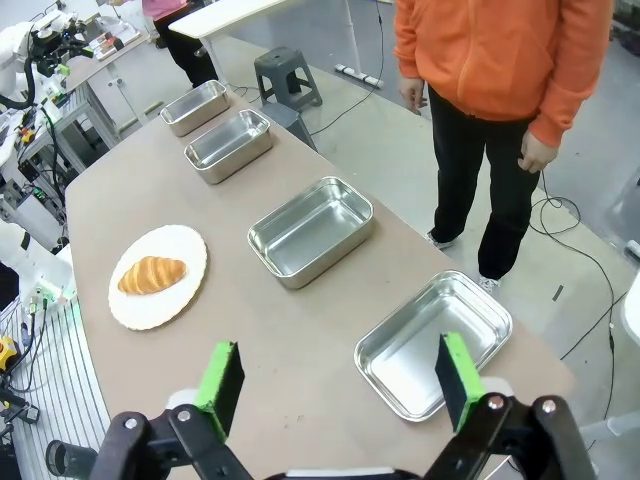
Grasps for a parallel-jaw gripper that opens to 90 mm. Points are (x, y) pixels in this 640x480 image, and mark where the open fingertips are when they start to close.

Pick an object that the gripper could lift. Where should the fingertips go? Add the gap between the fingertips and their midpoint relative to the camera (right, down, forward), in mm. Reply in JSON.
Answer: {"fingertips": [[333, 241], [366, 254]], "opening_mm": 59, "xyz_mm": [44, 0, 549]}

